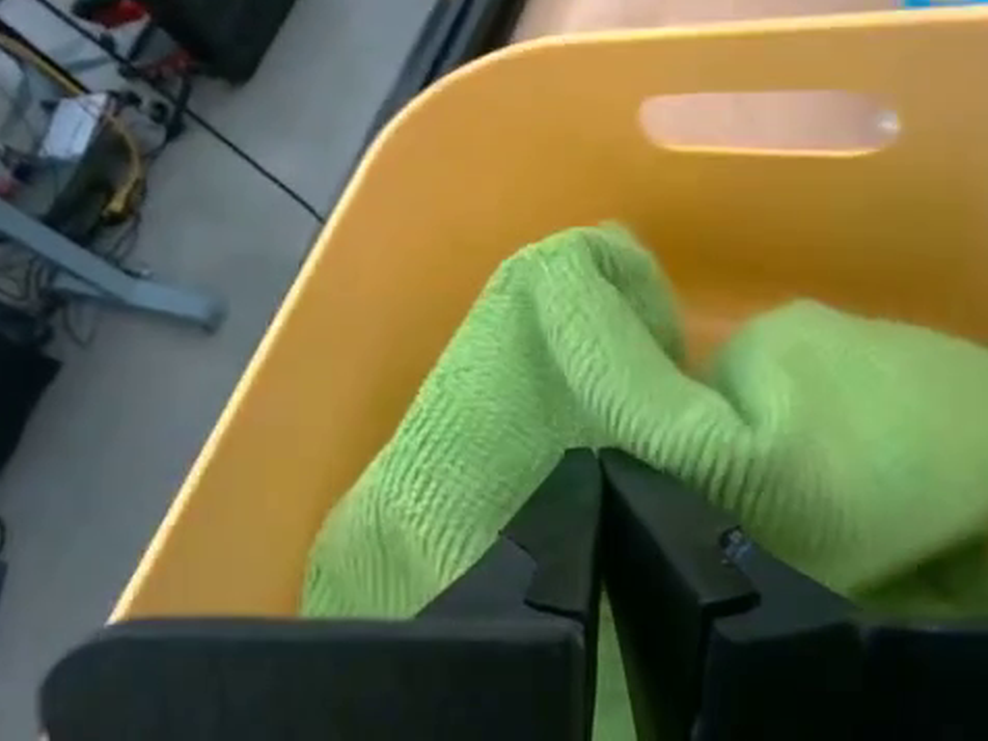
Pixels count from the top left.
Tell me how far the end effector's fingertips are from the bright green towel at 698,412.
That's about 2.1 centimeters.

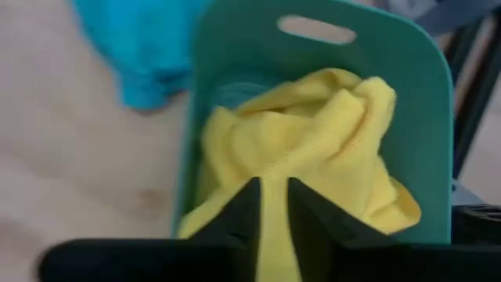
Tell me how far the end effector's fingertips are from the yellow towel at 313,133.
That's about 5.6 centimeters.

